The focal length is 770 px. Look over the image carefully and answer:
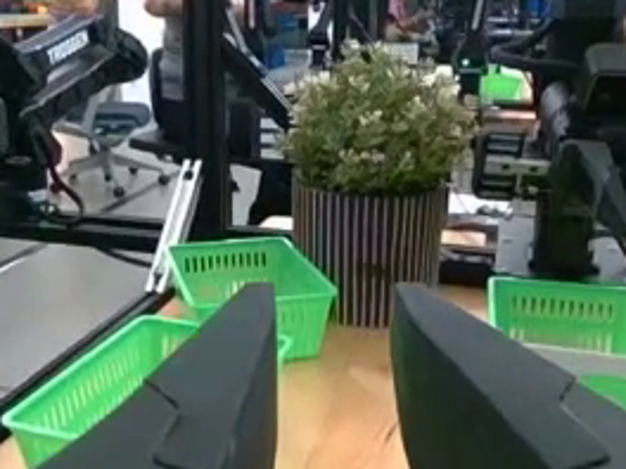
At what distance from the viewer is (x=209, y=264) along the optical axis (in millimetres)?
709

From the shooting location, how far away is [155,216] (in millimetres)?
950

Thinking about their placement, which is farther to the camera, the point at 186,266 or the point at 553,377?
the point at 186,266

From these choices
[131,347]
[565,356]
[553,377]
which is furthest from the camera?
[131,347]

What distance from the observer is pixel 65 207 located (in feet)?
3.233

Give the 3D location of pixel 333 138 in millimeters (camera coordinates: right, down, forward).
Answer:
(16, -81, 633)

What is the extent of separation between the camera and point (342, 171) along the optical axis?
0.631 m

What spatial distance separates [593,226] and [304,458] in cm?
41.6

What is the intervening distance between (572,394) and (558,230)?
0.705 metres

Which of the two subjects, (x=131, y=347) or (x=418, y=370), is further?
(x=131, y=347)

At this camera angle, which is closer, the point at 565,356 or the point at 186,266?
the point at 565,356

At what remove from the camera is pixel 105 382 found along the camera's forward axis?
1.594ft

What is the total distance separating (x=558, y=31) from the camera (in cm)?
59.8

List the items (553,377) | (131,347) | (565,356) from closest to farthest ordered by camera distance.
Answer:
(553,377), (565,356), (131,347)

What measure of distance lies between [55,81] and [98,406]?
0.622 m

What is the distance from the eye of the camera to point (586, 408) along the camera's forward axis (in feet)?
0.229

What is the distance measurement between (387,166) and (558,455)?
566 mm

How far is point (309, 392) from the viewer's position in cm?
56.0

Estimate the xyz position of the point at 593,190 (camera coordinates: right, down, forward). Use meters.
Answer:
(0.196, -0.032, 0.541)

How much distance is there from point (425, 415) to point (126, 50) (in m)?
1.173

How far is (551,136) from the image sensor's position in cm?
59.0

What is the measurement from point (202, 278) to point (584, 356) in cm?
37.1

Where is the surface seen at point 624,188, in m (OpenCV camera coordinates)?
(0.215, -0.033, 0.537)
